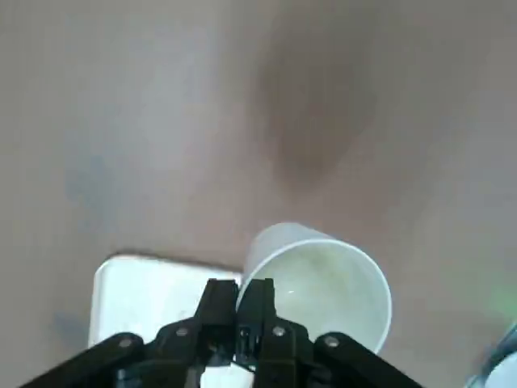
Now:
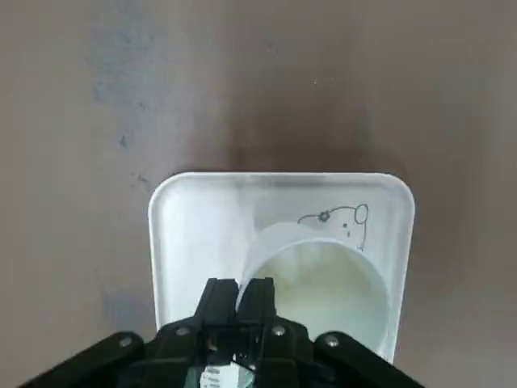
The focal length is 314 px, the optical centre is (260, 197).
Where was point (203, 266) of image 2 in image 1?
[129, 309]
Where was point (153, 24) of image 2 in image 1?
[118, 160]
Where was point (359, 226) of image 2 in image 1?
hidden
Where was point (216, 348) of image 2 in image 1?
on the gripper
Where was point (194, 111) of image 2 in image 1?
[138, 217]
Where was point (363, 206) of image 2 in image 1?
hidden
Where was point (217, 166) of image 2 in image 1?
[149, 252]
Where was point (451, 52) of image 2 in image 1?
[325, 216]
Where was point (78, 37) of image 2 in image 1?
[61, 157]
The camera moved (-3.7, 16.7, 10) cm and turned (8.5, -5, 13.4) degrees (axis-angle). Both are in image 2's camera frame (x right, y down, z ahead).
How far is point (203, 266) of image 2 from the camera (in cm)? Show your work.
Same point in image 1: (129, 309)
Lens distortion: small
Without the rotation = (129, 309) rotated by (-8.5, 5, -13.4) degrees = (188, 386)
Shift in y = 386 − 266 = 120 px
Pixels from centre = 386 − 197 = 189 px
Depth = (focal length × move down − pixels from centre × move ahead) ÷ shift = (314 × 16.7 − 189 × 10) ÷ 120 = (5243.8 − 1890) ÷ 120 = 3353.8 ÷ 120 = 27.9 cm
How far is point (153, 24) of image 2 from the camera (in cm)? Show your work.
Same point in image 1: (118, 160)
Lens distortion: small
Without the rotation = (118, 160) rotated by (-8.5, 5, -13.4) degrees = (150, 236)
Shift in y = 236 − 24 = 212 px
Pixels from centre = 236 − 197 = 39 px
Depth = (focal length × move down − pixels from centre × move ahead) ÷ shift = (314 × 16.7 − 39 × 10) ÷ 212 = (5243.8 − 390) ÷ 212 = 4853.8 ÷ 212 = 22.9 cm
